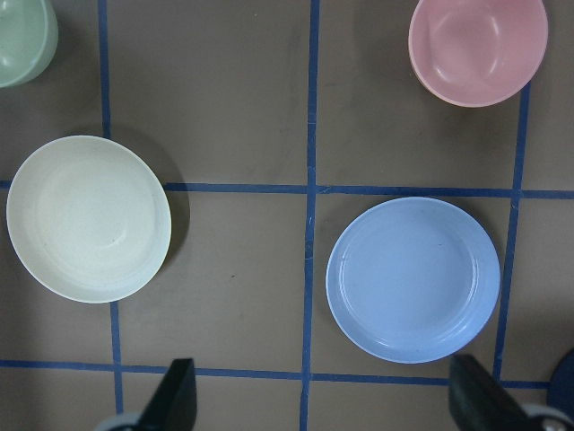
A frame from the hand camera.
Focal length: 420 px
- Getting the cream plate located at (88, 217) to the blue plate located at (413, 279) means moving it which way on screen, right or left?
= right
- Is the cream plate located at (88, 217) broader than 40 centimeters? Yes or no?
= no
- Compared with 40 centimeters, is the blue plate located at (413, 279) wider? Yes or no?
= no
